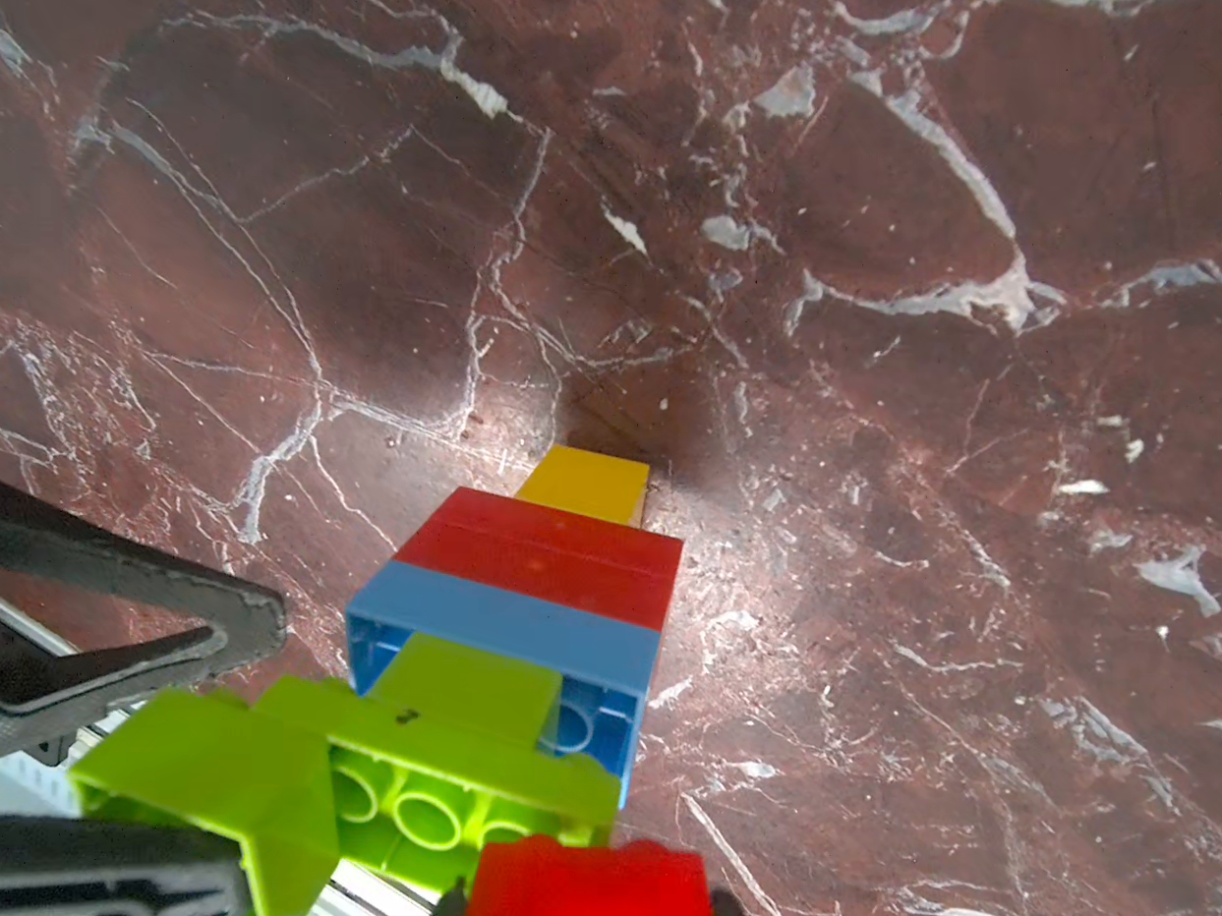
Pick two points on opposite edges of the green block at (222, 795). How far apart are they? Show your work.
Real span: about 4.2 cm
Edge pixels: (136, 713), (321, 889)
Span in the image = sqrt((321 - 136)^2 + (889 - 713)^2) = 255 px
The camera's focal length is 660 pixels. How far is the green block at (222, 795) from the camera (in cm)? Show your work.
Distance = focal length * real span / span in the image = 660 * 4.2 / 255 = 10.9 cm
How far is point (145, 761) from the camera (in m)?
0.106
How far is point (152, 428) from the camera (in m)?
0.260
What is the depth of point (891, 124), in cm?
16.1
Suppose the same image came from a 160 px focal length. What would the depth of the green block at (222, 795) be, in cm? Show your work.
Distance = focal length * real span / span in the image = 160 * 4.2 / 255 = 2.6 cm
